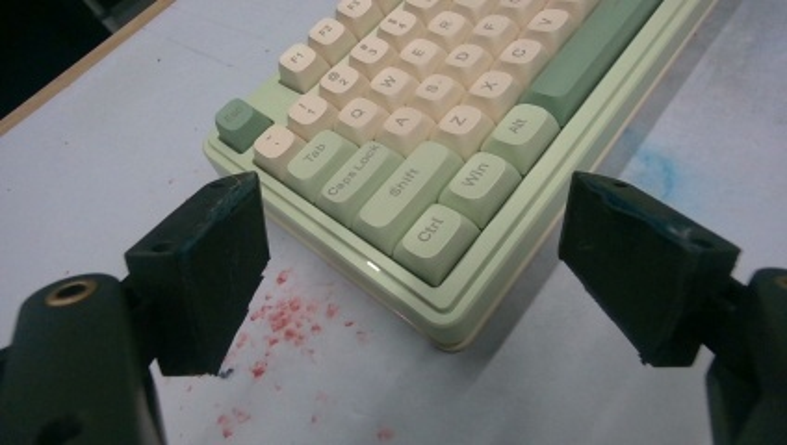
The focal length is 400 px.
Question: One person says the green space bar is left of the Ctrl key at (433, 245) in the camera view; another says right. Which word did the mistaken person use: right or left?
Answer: Left.

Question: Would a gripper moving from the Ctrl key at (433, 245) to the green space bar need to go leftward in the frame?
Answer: No.

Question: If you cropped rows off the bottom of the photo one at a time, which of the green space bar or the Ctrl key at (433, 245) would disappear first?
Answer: The Ctrl key.

